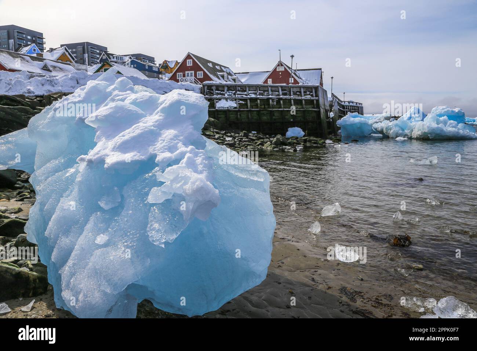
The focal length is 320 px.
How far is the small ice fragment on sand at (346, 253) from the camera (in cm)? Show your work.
Opposite edges: (334, 252), (359, 255)
True size: about 35.1 cm
Size in pixels = sqrt((359 - 334)^2 + (255 - 252)^2) = 25 px
Depth = focal length * true size / size in pixels = 320 * 35.1 / 25 = 449.3 cm
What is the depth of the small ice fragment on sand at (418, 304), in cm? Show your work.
Opposite edges: (399, 302), (436, 305)
True size: about 40.1 cm
Size in pixels = sqrt((436 - 399)^2 + (305 - 302)^2) = 37 px
Depth = focal length * true size / size in pixels = 320 * 40.1 / 37 = 346.8 cm
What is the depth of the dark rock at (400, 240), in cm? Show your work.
Opposite edges: (386, 240), (411, 239)
True size: about 37.9 cm
Size in pixels = sqrt((411 - 386)^2 + (240 - 239)^2) = 25 px
Depth = focal length * true size / size in pixels = 320 * 37.9 / 25 = 485.1 cm
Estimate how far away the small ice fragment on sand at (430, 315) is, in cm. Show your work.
Opposite edges: (421, 316), (438, 316)
True size: about 17.4 cm
Size in pixels = 438 - 421 = 17 px
Depth = focal length * true size / size in pixels = 320 * 17.4 / 17 = 327.5 cm
